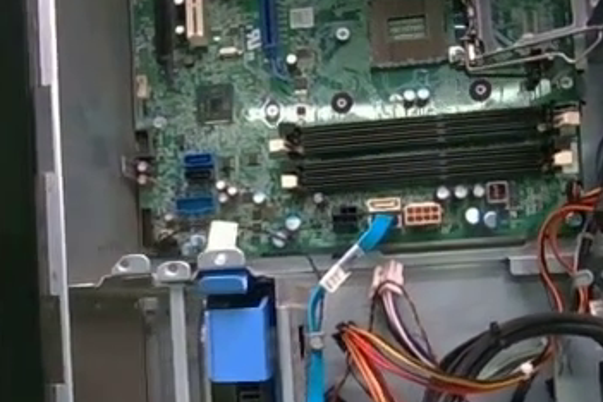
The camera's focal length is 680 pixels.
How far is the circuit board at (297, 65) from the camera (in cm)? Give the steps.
Physical size ~ 24.2 cm
Endpoints: (136, 65), (572, 65)
Size in the image = 572 - 136 = 436 px
Distance from the camera = focal length * physical size / size in the image = 680 * 24.2 / 436 = 37.7 cm
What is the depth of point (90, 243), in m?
0.335
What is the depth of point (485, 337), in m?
0.325
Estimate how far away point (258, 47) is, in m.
0.386
